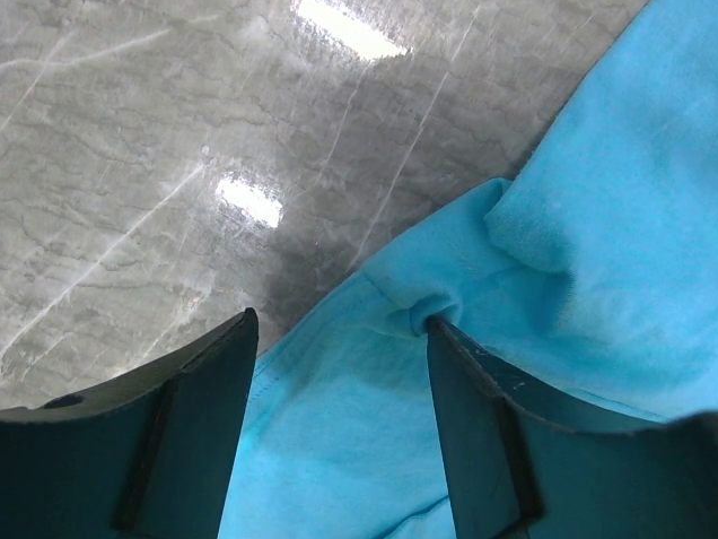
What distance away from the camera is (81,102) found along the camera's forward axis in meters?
0.141

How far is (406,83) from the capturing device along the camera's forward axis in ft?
0.435

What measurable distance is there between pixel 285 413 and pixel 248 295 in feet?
0.157

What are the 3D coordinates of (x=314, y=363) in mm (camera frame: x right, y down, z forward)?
(-16, 34, 160)

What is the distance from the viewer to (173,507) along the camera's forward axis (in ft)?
0.280

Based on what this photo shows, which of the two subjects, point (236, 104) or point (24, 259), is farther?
point (24, 259)

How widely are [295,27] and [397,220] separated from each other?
0.217 ft

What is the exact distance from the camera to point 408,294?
14.3 cm

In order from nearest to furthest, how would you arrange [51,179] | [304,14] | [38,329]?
1. [304,14]
2. [51,179]
3. [38,329]

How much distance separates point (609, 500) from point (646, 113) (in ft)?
0.397

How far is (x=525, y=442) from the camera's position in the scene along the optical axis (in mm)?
62

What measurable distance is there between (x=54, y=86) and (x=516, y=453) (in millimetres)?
166

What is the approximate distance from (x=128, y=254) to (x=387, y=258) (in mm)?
94

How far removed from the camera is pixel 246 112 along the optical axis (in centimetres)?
13.9

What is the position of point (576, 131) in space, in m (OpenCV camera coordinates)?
(0.065, -0.041, 0.131)

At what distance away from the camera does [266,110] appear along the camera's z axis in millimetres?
138

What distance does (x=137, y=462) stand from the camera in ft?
0.234

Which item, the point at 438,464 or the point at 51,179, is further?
the point at 438,464

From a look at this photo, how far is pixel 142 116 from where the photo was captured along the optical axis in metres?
0.141

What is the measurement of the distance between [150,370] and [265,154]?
0.078m

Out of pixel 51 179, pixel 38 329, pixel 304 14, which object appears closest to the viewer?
pixel 304 14

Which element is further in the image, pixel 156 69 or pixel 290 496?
pixel 290 496

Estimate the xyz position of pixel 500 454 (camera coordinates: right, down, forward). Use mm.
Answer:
(24, 31, 73)
